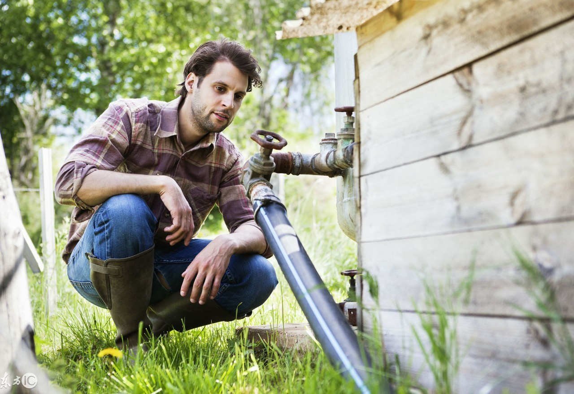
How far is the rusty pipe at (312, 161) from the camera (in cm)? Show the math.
Edges: (274, 169), (350, 159)
Real size ≈ 29.4 cm
Size in pixels = √((350 − 274)² + (169 − 159)²) = 77 px
Focal length ≈ 500 px
Depth = focal length × real size ÷ size in pixels = 500 × 29.4 ÷ 77 = 190.9 cm
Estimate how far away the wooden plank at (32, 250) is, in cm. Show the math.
Edges: (21, 227), (43, 270)
Real size ≈ 30.4 cm
Size in pixels = √((43 − 21)² + (270 − 227)²) = 48 px
Depth = focal length × real size ÷ size in pixels = 500 × 30.4 ÷ 48 = 316.7 cm
